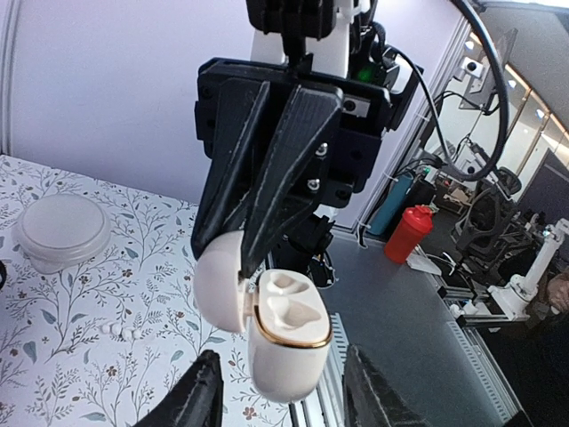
**Question:** From the wrist cam's point of view, where is the cream charging case at pixel x=289, y=325 relative to the gripper's aim, horizontally and vertically, in mm? Answer in JSON. Positive means right and up.
**Answer:** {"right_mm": 2, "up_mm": 23}

**Question:** What's the camera depth reading for the cream charging case at pixel x=289, y=325, in mm? Answer in JSON.
**Answer:** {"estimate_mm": 81}

